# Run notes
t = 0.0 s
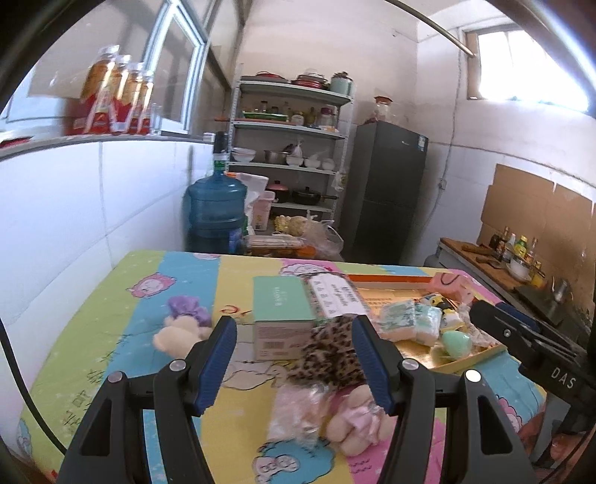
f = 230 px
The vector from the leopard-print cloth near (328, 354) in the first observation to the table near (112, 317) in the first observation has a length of 313 mm.
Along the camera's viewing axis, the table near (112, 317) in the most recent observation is 255 mm out.
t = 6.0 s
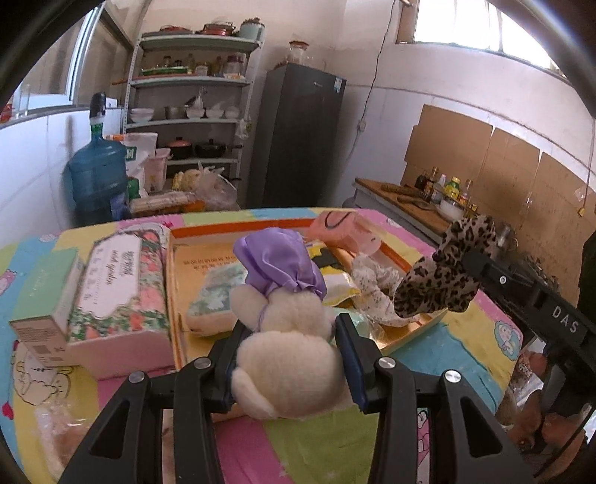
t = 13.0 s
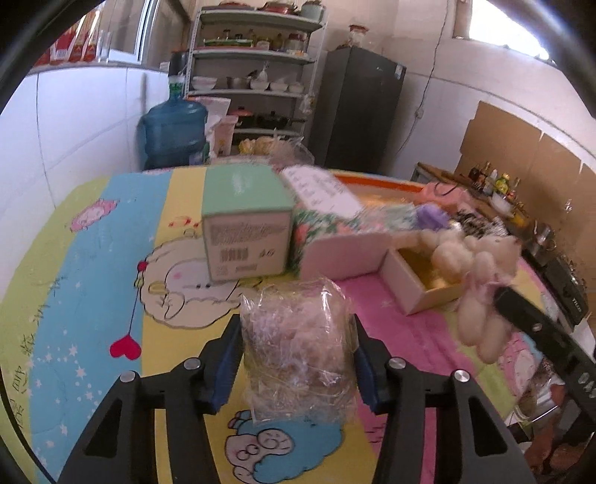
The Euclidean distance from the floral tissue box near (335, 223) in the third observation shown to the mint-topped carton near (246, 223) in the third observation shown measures 65 mm.
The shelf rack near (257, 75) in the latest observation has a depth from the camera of 1361 mm.
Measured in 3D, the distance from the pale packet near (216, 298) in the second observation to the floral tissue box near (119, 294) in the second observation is 79 mm.
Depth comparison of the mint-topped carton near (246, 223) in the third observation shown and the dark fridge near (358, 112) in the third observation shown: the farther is the dark fridge.
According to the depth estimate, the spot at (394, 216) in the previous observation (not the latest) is 978 mm from the camera.
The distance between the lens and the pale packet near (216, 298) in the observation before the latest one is 174 mm.
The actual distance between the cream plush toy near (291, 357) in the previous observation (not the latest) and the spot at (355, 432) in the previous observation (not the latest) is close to 122 mm.
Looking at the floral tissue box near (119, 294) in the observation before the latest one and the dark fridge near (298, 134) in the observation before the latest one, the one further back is the dark fridge.
